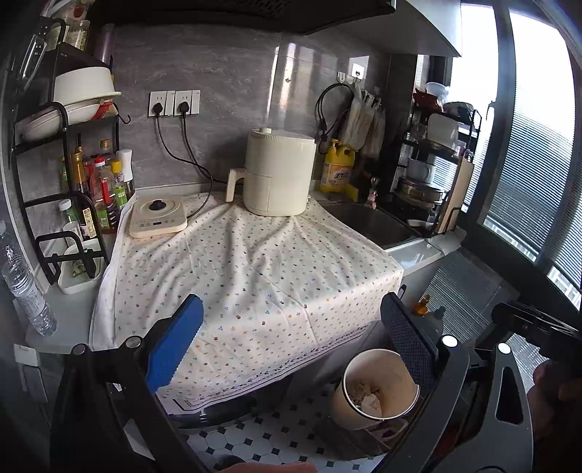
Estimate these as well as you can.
Operator: If I'm looking through this camera, how far away is pixel <244, 211>?
Robot: 70.5 centimetres.
Operator: Tell me if pixel <275, 149> is beyond 76 centimetres from the camera. (Y/N)
Robot: N.
Operator: How far is pixel <471, 178> located from pixel <159, 255>?
Robot: 116.1 centimetres.
Operator: Could you check if pixel <330, 162> is closer to the camera than 200 centimetres? (Y/N)
Robot: Y.
Operator: Is it pixel <159, 255> or pixel <198, 318> that's closer to the camera?
Robot: Pixel <198, 318>.
